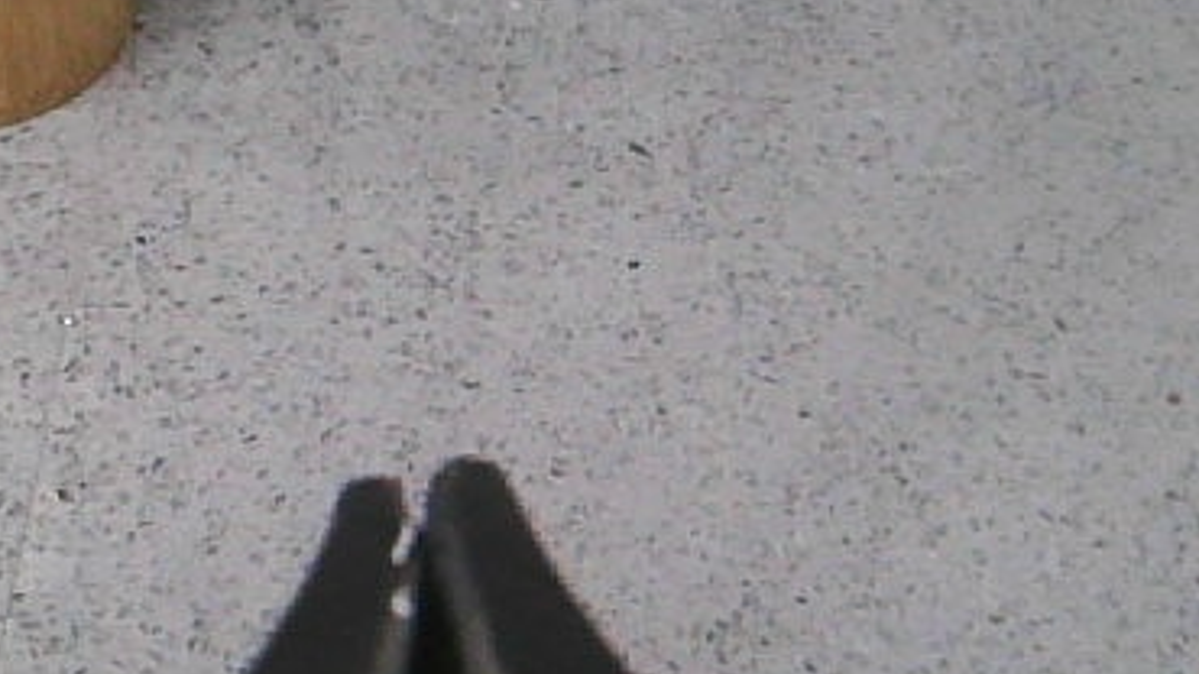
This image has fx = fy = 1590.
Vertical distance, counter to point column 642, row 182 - 0 mm
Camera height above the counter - 279 mm
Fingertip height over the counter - 169 mm
